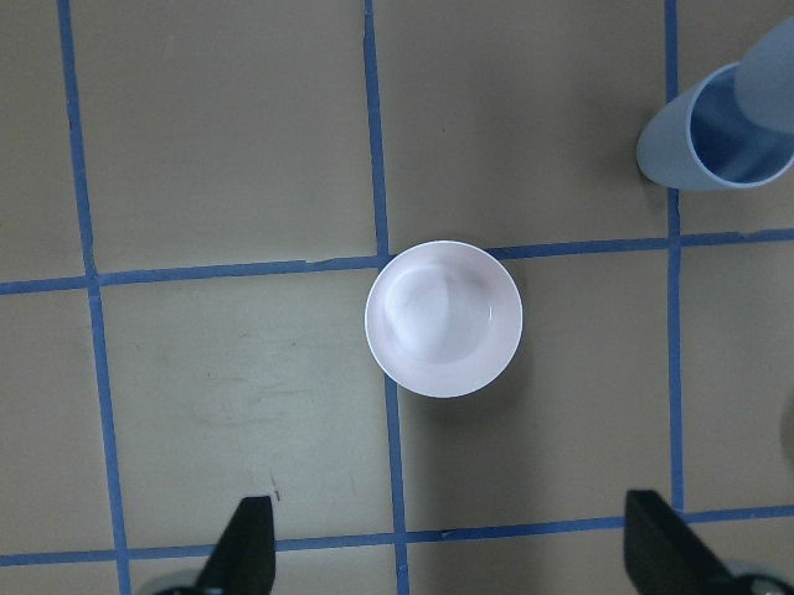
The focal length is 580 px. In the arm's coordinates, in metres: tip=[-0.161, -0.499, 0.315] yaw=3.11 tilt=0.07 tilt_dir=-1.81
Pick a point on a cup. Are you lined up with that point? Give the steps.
Cup: pixel (746, 160)
Spot straight below the gripper: (413, 351)
Error right in the image ≈ 0.238 m
Error up in the image ≈ 0.142 m
Image right, in the arm's axes = (cos(yaw), sin(yaw)) = (cos(3.11), sin(3.11)) = (-1.000, 0.032)
Image up, in the arm's axes = (-sin(yaw), cos(yaw)) = (-0.032, -1.000)
Move = error right · image right + error up · image up = 0.238 · (-1.000, 0.032) + 0.142 · (-0.032, -1.000) = (-0.243, -0.134) m
New position = tip + move = (-0.161, -0.499) + (-0.243, -0.134) = (-0.404, -0.633) m
Distance to move = √((-0.243)² + (-0.134)²) = 0.277 m
Lined up (within 0.02 m)? 0.277 ≥ 0.02, so no
